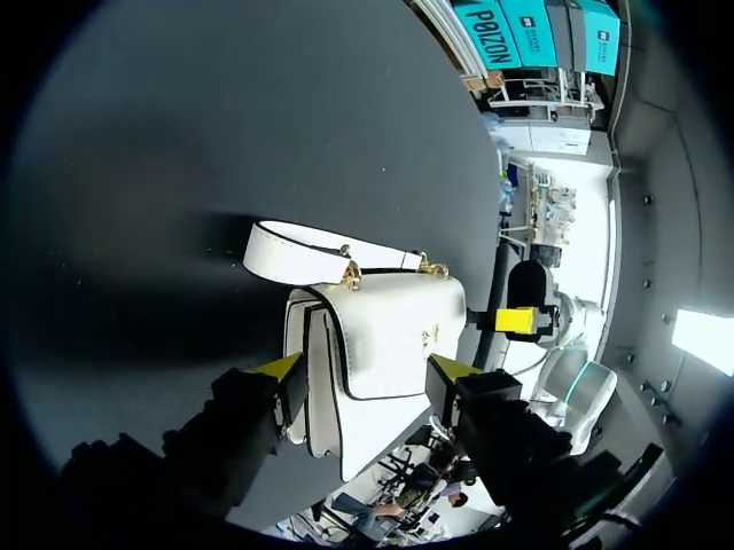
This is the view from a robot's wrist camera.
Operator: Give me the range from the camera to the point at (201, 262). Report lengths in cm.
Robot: Looks like 9.9cm.
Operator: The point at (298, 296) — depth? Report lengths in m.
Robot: Depth: 0.132m.
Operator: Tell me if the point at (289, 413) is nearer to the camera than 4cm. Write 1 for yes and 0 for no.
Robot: 0
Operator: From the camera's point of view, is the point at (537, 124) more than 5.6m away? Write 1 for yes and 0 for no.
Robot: 0
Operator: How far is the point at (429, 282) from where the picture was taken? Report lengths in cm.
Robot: Depth: 21.1cm.
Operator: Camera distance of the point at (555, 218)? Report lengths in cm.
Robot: Its depth is about 376.5cm.
